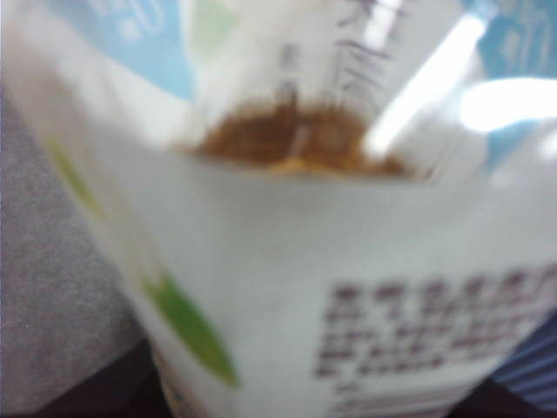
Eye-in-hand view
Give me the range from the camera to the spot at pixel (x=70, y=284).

It's about 204 mm away.

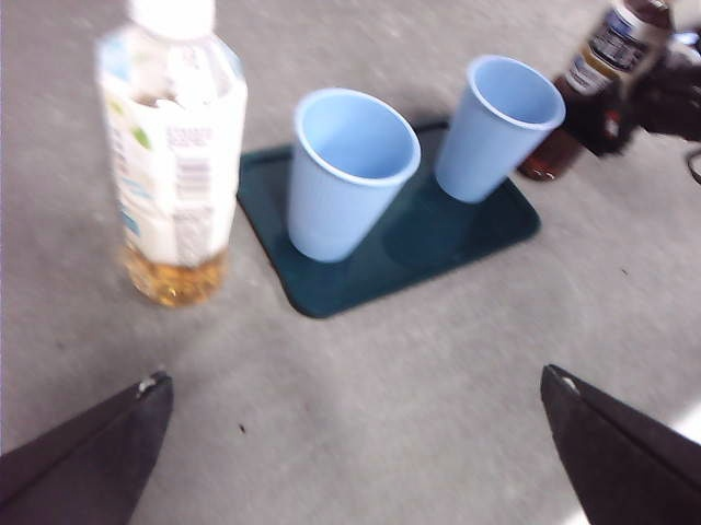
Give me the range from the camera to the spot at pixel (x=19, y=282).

It's about 321 mm away.

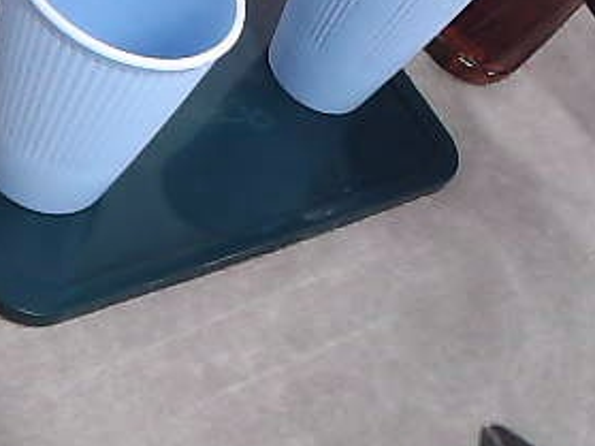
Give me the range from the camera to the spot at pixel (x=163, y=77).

It's about 310 mm away.

